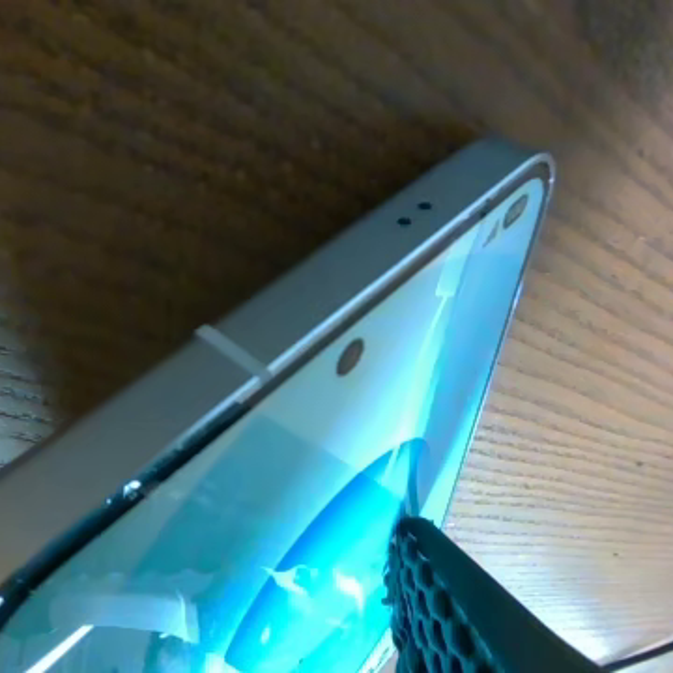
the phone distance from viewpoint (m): 0.063
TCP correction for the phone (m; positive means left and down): 0.008, -0.025
